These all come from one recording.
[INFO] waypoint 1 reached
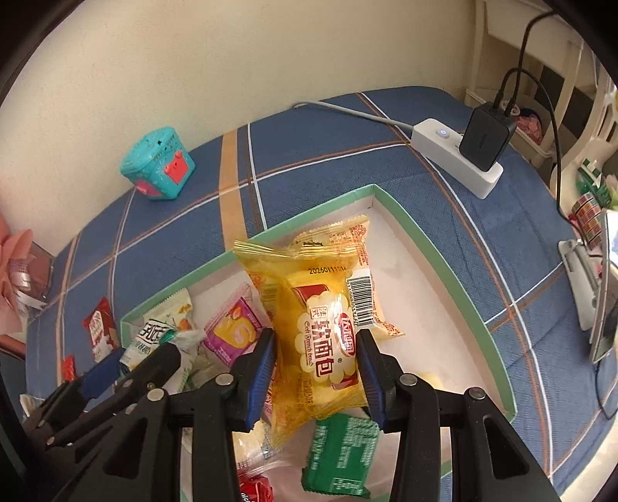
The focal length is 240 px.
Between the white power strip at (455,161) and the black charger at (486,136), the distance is 53 millimeters.
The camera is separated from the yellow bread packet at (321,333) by 94 millimeters.
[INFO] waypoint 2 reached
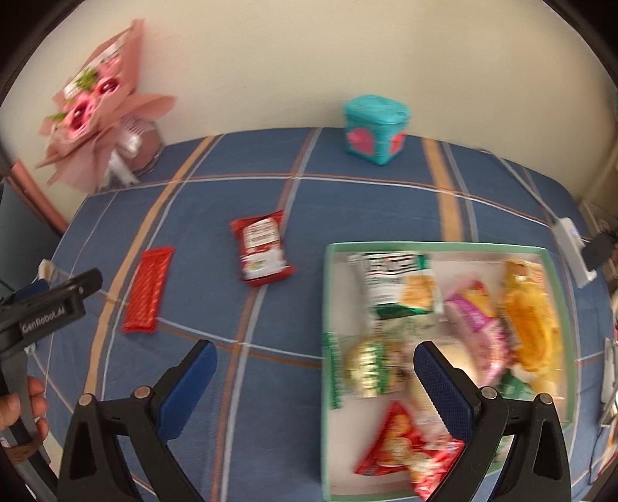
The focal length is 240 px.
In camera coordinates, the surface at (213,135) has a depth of 422 millimeters.
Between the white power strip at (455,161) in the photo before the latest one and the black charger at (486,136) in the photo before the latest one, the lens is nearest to the black charger.
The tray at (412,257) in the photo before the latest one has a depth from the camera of 194 millimeters.
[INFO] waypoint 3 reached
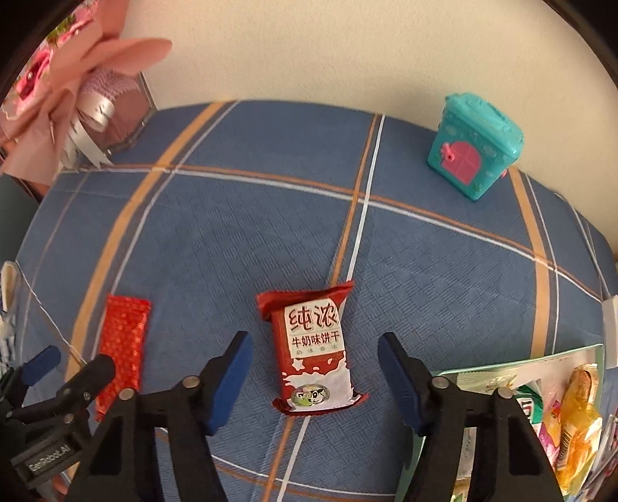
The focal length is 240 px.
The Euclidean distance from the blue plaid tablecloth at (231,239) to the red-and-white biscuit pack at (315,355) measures 111 millimeters.
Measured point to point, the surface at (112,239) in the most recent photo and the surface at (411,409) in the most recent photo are 286 millimeters apart.
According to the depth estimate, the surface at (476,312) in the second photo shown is 166 millimeters from the camera.
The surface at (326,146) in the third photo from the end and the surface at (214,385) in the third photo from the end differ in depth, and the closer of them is the surface at (214,385) in the third photo from the end.
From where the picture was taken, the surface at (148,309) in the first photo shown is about 199 millimeters away.
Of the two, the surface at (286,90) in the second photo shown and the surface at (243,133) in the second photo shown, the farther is the surface at (243,133) in the second photo shown.
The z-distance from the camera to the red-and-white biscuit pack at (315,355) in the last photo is 130 millimeters.
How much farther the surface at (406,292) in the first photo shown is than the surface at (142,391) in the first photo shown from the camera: 98 millimeters.
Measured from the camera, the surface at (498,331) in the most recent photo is 149 millimeters away.
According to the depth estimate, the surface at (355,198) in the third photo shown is 192 millimeters from the camera.
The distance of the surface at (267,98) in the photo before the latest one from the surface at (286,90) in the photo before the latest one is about 41 millimeters.
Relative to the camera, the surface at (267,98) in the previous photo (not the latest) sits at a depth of 347 millimeters.
